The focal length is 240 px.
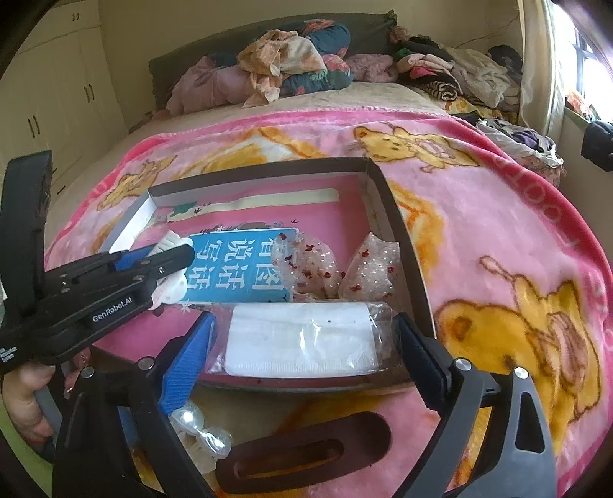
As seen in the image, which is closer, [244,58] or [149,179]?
[149,179]

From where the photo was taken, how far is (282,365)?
0.10 meters

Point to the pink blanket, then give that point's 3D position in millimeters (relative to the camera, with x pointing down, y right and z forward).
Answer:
(498, 230), at (-23, 210, 190)

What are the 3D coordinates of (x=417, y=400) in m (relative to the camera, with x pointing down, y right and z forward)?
(0.088, 0.067, 0.108)

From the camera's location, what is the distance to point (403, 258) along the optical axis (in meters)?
0.15

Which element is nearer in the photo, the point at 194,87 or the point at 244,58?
the point at 244,58

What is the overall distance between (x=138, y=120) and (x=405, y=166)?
2.88 metres

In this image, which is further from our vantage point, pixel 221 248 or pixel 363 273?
pixel 221 248

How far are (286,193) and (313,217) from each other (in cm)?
5.7

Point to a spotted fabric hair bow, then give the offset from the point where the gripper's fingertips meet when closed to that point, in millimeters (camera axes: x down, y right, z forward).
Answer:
[333,270], offset (-25, 17, 16)

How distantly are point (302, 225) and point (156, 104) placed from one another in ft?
7.86

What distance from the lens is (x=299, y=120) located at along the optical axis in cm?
49.9

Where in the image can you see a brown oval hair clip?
(307, 456)

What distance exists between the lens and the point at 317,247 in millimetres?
151

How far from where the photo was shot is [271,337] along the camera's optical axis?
10.7cm

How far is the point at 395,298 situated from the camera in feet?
0.42

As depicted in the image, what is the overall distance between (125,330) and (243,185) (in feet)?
0.68

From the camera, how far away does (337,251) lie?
198mm

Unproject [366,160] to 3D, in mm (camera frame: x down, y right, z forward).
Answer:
(-100, 68, 241)

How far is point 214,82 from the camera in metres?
0.91
